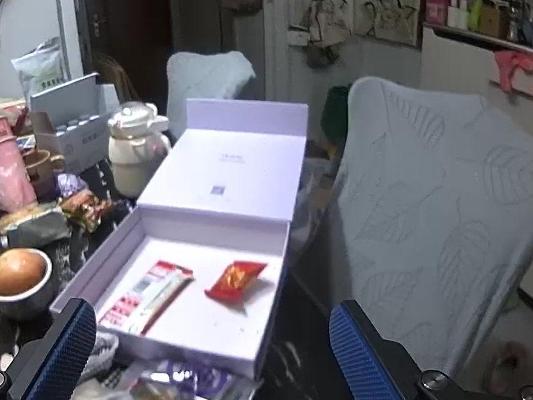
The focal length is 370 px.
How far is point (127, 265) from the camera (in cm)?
50.2
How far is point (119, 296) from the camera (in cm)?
44.9
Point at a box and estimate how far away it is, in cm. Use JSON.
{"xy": [218, 202], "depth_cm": 51.7}
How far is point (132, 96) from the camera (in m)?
1.426
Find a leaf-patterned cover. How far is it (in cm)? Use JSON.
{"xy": [444, 205], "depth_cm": 49.8}
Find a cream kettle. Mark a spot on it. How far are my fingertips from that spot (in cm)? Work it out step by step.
Where the fingertips would meet: pixel (216, 304), depth ≈ 12.9 cm
Cream kettle: pixel (137, 142), depth ≈ 60.8 cm
Ahead = object depth - fingertip depth = 60.8 - 12.9 = 47.9 cm
Right of the fingertips ≈ -12.7 cm
Down from the fingertips ≈ -13.6 cm
Distance = √(ahead² + right² + down²) = √(47.9² + (-12.7)² + (-13.6)²) = 51.4 cm
